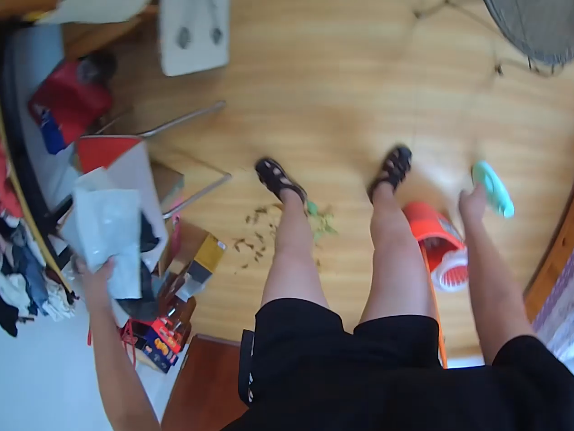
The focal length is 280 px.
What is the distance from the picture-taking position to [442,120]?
0.923 m

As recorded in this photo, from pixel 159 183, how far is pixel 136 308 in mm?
932

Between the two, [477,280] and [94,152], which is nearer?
[477,280]

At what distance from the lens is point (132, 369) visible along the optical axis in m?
0.405

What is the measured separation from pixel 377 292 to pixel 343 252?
2.431ft

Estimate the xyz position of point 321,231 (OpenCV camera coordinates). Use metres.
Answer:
(0.162, 0.075, 1.320)

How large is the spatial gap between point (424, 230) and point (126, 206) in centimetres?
98.0

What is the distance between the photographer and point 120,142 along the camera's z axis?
35.12 inches

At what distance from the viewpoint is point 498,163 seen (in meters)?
0.947

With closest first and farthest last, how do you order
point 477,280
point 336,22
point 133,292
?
point 477,280 < point 133,292 < point 336,22

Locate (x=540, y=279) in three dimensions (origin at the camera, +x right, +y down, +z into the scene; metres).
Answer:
(1.520, 0.424, 1.157)

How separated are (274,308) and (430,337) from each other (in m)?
0.358

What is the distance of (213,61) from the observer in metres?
0.885

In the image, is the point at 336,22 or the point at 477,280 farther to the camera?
the point at 336,22

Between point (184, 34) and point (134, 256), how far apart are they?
25.08 inches

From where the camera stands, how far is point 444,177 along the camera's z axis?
3.439ft

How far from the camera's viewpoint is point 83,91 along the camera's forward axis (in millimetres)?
1014

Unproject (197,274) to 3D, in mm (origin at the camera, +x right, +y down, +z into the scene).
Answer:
(-469, 304, 1389)

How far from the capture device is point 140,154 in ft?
2.387

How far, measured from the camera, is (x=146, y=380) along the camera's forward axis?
1.508m

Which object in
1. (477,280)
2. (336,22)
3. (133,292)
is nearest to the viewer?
(477,280)

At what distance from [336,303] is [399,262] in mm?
1076
